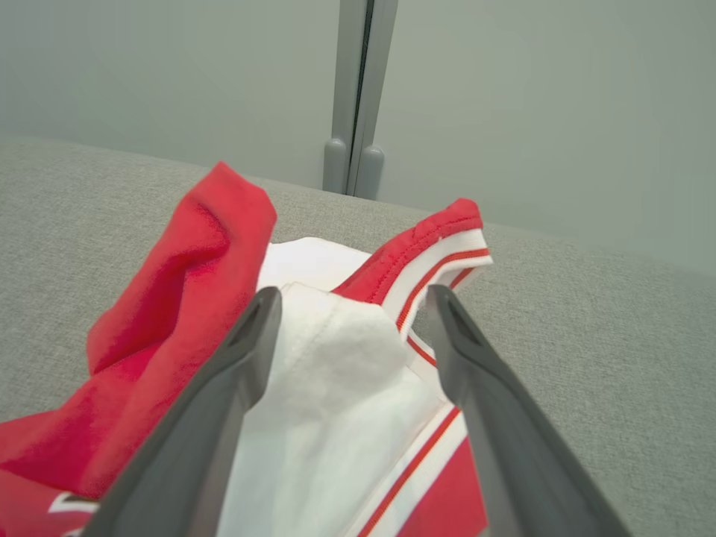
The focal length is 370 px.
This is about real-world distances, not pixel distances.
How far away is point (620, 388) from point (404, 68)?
1.596ft

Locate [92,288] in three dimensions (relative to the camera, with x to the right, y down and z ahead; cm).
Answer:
(-16.6, 1.2, 22.0)

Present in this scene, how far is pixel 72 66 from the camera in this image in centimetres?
60.8

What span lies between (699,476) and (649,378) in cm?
6.0

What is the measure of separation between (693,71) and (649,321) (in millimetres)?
419

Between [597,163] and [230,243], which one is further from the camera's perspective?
[597,163]

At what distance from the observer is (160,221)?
269 mm

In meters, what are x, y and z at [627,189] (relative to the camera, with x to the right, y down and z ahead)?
(0.442, -0.129, 0.612)

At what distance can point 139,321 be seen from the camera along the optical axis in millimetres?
127

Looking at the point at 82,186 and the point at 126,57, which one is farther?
the point at 126,57

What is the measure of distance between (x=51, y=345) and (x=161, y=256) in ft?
0.436

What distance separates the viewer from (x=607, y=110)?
532 millimetres

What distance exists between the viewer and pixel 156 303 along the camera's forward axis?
0.412 ft

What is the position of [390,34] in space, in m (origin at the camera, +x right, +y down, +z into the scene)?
(0.046, -0.327, 0.510)

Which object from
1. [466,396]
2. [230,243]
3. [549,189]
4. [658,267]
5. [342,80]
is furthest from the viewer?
[549,189]

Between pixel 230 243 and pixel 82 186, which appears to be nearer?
pixel 230 243

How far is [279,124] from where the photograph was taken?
63.4 cm

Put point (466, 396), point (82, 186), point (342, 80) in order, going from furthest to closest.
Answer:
point (342, 80) → point (82, 186) → point (466, 396)

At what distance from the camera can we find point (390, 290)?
152 millimetres

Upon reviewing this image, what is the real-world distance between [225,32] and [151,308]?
1.871 feet

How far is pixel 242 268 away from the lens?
118mm

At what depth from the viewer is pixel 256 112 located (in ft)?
2.052

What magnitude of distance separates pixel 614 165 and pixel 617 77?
5.57 inches
